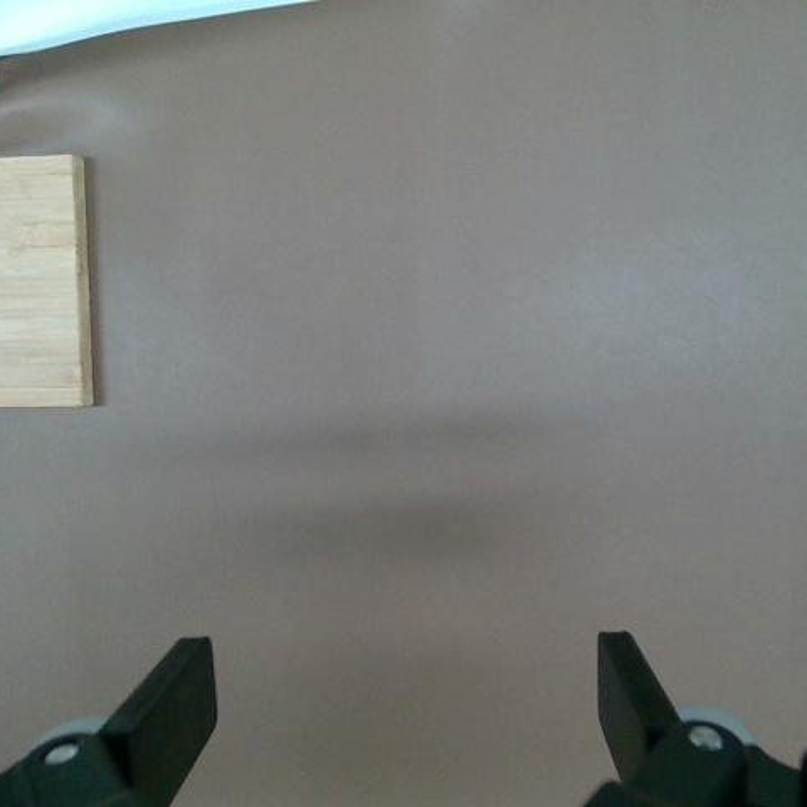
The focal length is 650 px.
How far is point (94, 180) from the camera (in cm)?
62.1
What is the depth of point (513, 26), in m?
0.553
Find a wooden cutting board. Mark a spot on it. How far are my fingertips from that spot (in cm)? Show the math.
Where the fingertips would meet: pixel (409, 643), depth ~ 16.4 cm
Wooden cutting board: pixel (2, 335), depth ~ 62.9 cm
Forward = object depth - fingertip depth = 62.9 - 16.4 = 46.5 cm
Right of the fingertips ~ -42.8 cm
Down from the fingertips ~ -12.9 cm
Straight-line distance = sqrt(forward**2 + right**2 + down**2) = sqrt(46.5**2 + (-42.8)**2 + (-12.9)**2) = 64.5 cm
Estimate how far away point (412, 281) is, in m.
0.580
